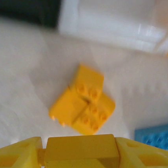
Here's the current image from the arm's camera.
Distance of the spot at pixel x=29, y=5 from the lens? A rough figure will do. Spell it out.

Thirteen centimetres.

Which is closer: the black bin located at x=8, y=5, the yellow brick located at x=81, y=147?

The yellow brick.

Estimate the distance between the camera and the spot at pixel x=2, y=134. A rough figure will do. Spell it out.

Nineteen centimetres.

Give me the range from the camera to the spot at pixel x=127, y=109. A rough figure will do. Spell it out.

Twenty-two centimetres.

Pick the farther one: the spot at pixel x=144, y=108 or the spot at pixel x=74, y=40.

The spot at pixel x=144, y=108.

Checking: how far is the spot at pixel x=94, y=128 from my camera right now? A rough figure will do. Spell it out.

Nineteen centimetres.

What depth would a depth sensor at the camera report for the spot at pixel x=66, y=45? A rough figure will do. Spell it out.

Eighteen centimetres.

If you measured straight from the spot at pixel x=2, y=134 to the yellow brick located at x=81, y=147 with a ruler, what would you get? A rough figure will do. Spell it out.

Fifteen centimetres.

